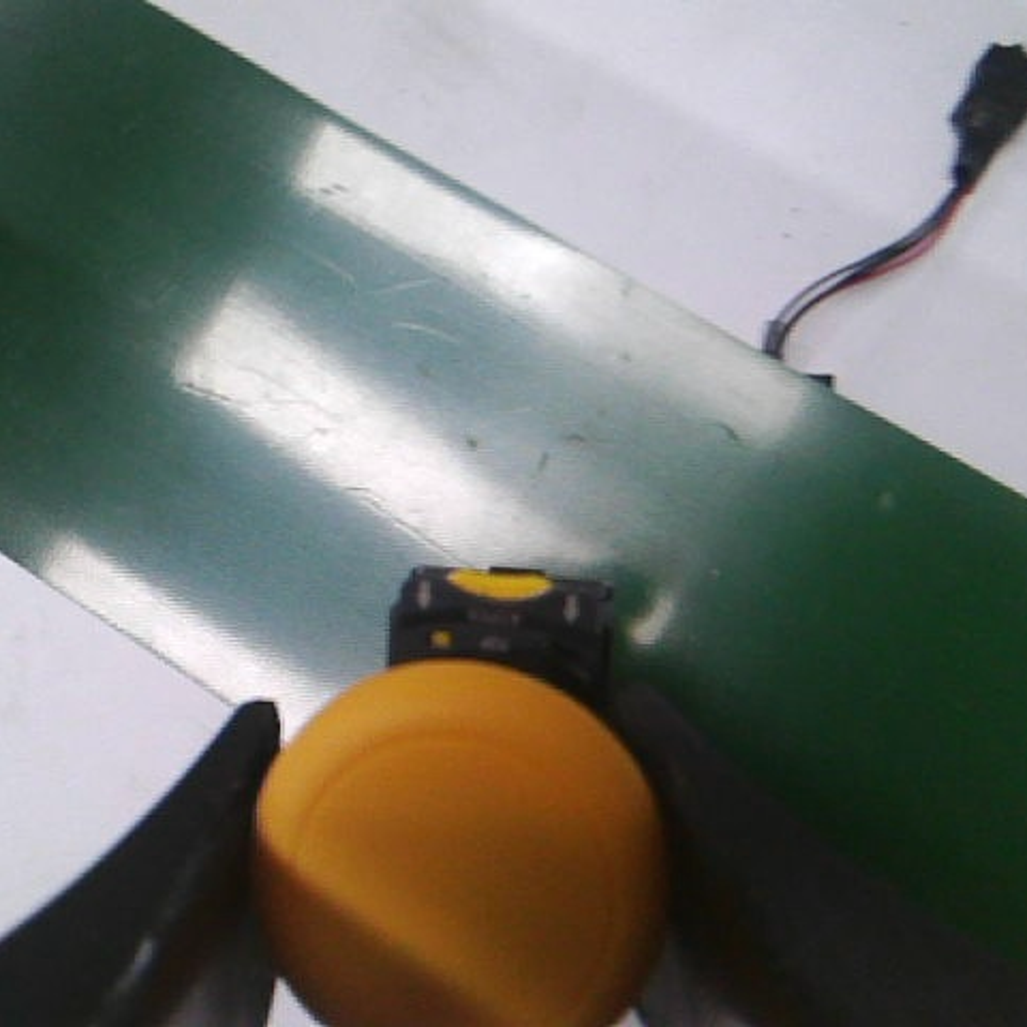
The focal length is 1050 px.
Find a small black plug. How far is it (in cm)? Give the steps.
Pixel: (1002, 90)
Endpoints: (961, 99), (1014, 130)
Size in pixels = √((1014 − 961)² + (130 − 99)²) = 61 px
Actual size ≈ 1.8 cm
Depth = focal length × actual size ÷ size in pixels = 1050 × 1.8 ÷ 61 = 31.0 cm
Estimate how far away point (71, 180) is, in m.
0.295
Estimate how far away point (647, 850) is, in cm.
8.8
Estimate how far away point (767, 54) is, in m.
0.341
